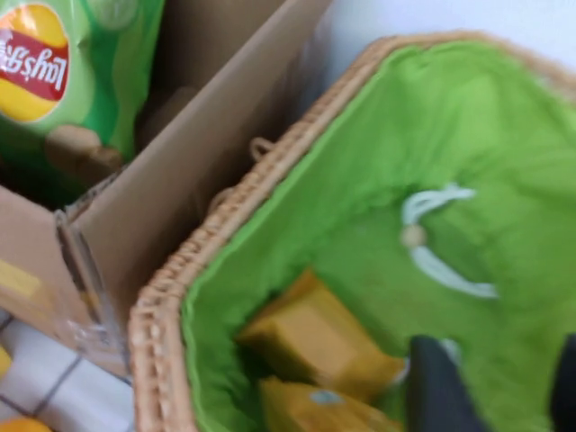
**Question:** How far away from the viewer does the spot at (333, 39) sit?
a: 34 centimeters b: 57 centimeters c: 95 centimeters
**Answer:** a

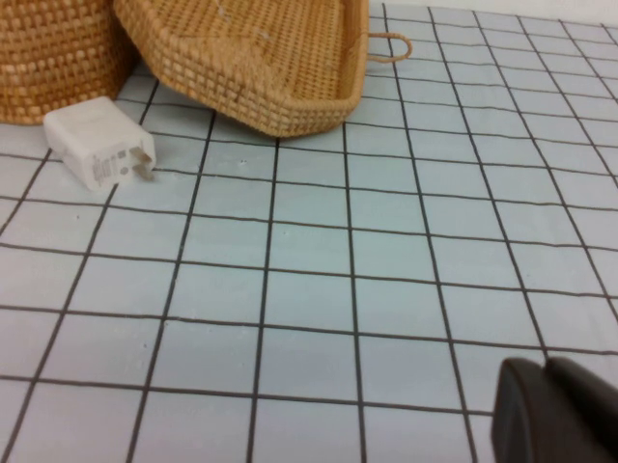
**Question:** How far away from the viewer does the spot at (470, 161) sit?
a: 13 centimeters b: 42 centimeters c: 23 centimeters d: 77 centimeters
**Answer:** b

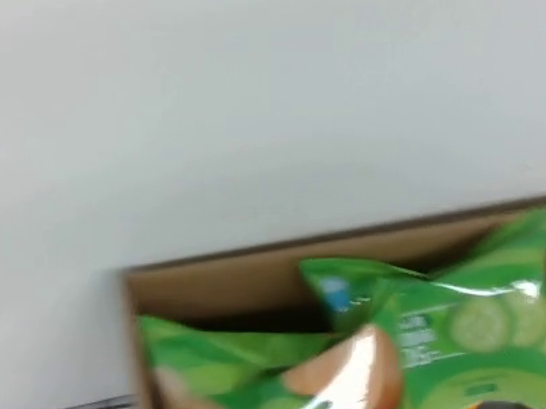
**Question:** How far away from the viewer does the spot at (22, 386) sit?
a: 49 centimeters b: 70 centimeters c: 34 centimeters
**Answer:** a

